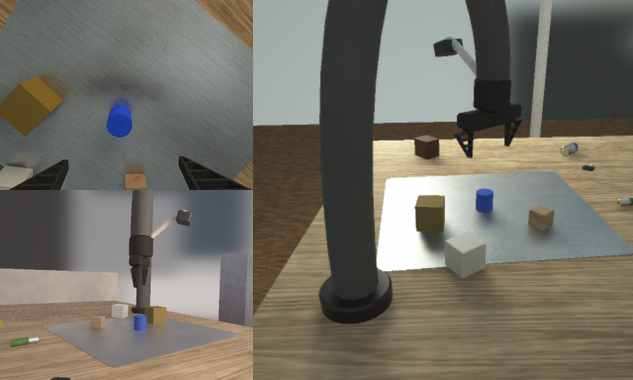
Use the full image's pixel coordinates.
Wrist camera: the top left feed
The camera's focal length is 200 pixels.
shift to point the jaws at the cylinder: left 0.004 meters / up 0.007 meters
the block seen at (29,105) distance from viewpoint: 0.229 meters
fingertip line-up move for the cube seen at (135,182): right 0.018 meters / down 0.092 meters
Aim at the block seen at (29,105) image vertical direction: up
